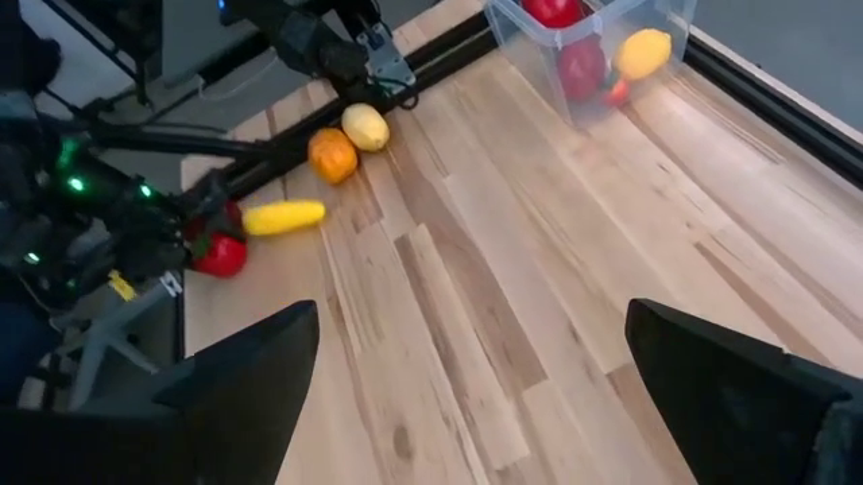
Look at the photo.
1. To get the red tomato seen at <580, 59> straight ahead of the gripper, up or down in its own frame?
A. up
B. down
A
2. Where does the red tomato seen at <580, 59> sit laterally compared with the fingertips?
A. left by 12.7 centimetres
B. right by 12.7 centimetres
B
